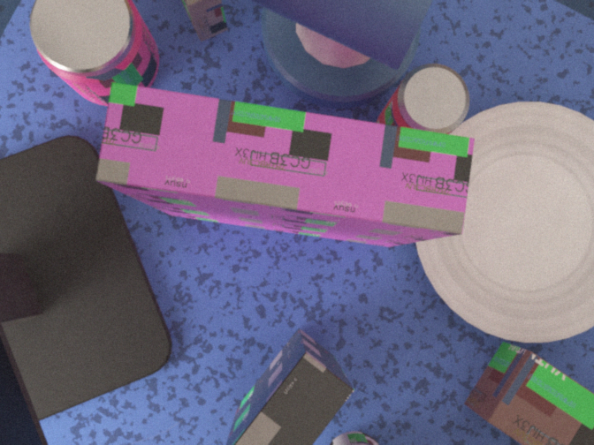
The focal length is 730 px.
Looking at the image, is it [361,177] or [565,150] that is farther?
[565,150]

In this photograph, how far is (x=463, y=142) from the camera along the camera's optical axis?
1.271 feet

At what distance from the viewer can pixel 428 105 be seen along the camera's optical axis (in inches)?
20.56

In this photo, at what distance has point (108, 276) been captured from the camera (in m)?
0.63

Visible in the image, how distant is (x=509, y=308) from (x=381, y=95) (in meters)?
0.22

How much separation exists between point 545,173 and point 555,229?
0.168 feet

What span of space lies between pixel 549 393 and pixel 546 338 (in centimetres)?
6.8

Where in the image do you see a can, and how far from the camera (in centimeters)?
(428, 101), 52.3 centimeters

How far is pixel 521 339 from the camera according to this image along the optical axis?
2.052 ft

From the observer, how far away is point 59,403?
2.054ft

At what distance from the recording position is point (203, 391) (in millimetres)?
639

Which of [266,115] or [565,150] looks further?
[565,150]

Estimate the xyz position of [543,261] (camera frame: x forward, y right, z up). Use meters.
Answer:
(0.648, 0.222, -0.035)

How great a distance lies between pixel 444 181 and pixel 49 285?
38.7 cm

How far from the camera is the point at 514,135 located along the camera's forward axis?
0.65 metres

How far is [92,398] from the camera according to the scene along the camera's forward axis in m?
0.63

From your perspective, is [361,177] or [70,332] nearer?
[361,177]

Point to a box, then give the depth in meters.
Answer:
(547, 404), 0.569 meters

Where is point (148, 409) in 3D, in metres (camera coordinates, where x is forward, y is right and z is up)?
(0.637, -0.128, -0.161)
